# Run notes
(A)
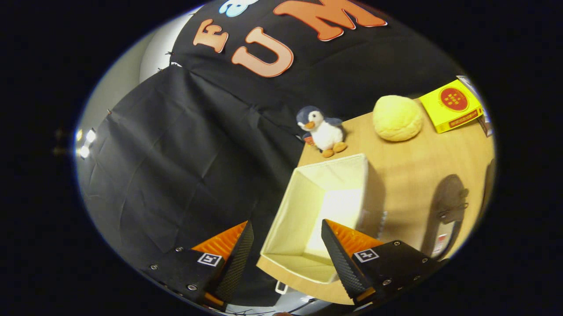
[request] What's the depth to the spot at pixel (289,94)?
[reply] about 73.1 centimetres
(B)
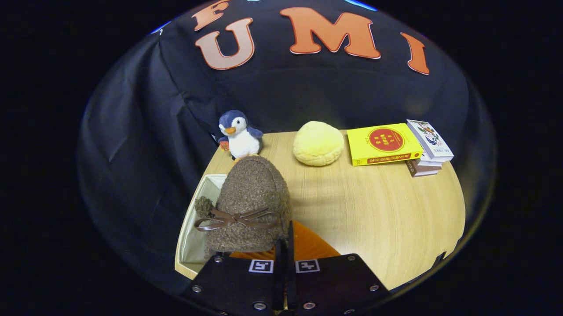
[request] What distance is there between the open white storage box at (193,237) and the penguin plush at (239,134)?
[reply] about 40.1 centimetres
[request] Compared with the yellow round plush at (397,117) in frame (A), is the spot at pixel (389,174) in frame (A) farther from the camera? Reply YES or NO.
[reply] YES
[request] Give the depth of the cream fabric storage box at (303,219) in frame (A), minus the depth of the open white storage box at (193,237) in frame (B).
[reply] 13.5 centimetres
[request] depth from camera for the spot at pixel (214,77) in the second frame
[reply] about 54.6 centimetres
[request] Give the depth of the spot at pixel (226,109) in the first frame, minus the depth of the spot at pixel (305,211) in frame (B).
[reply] 42.4 centimetres
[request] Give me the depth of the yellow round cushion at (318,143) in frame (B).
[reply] about 41.4 centimetres
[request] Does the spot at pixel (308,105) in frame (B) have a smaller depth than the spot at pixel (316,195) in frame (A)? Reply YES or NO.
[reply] NO
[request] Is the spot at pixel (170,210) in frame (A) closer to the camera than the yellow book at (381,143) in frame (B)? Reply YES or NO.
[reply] NO
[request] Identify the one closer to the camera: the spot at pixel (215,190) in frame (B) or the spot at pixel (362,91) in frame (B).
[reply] the spot at pixel (215,190) in frame (B)
